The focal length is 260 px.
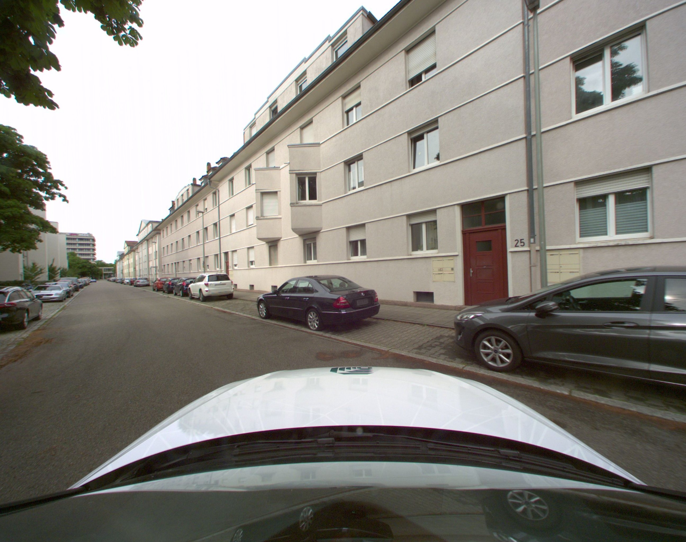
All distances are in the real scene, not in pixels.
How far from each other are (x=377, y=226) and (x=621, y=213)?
22.5 feet

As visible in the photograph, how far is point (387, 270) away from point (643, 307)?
7591mm

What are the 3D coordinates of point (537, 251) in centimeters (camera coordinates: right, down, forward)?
(502, -47, 679)

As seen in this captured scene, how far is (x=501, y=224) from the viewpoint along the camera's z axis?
294 inches

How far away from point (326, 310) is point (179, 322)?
19.0 feet

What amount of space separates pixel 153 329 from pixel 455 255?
9.62 m

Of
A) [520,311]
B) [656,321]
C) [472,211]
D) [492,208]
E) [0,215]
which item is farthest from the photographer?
[0,215]

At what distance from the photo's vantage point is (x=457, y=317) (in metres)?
4.55

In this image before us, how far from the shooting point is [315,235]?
13.4 metres

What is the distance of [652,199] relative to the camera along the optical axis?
539 cm

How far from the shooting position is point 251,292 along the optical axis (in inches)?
748

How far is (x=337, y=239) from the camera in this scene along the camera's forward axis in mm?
12241

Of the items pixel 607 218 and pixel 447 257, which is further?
pixel 447 257

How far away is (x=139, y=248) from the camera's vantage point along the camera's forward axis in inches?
2637

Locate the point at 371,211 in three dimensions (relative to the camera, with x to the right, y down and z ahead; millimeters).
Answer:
(978, -2382, 10723)

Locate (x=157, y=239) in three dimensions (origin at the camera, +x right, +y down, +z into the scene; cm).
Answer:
(-3726, -588, 5018)

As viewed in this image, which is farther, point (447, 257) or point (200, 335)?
point (447, 257)

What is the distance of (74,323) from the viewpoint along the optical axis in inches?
382

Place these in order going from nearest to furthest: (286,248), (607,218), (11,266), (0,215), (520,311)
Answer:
(520,311), (607,218), (286,248), (0,215), (11,266)

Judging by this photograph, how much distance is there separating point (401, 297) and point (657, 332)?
23.4 ft

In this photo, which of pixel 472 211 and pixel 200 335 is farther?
pixel 472 211

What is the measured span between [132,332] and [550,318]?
10050mm

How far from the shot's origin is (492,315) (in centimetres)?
392
